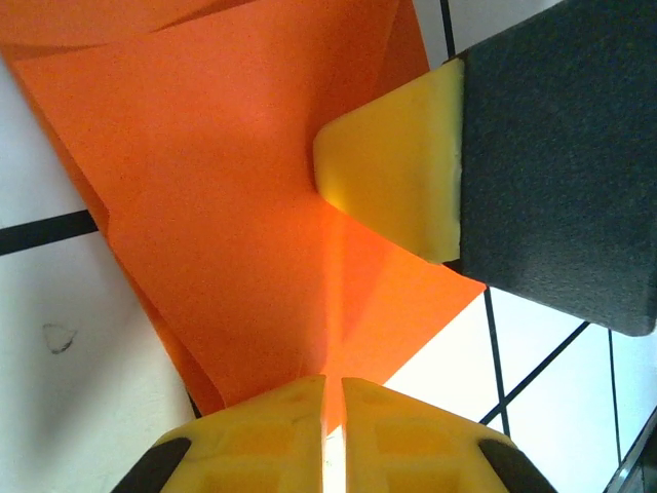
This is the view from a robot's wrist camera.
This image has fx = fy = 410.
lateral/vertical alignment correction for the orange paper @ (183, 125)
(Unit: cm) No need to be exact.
3 centimetres left; 6 centimetres up
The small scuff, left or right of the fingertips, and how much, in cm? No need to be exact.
5 centimetres left
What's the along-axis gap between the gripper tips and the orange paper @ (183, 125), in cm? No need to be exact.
about 1 centimetre
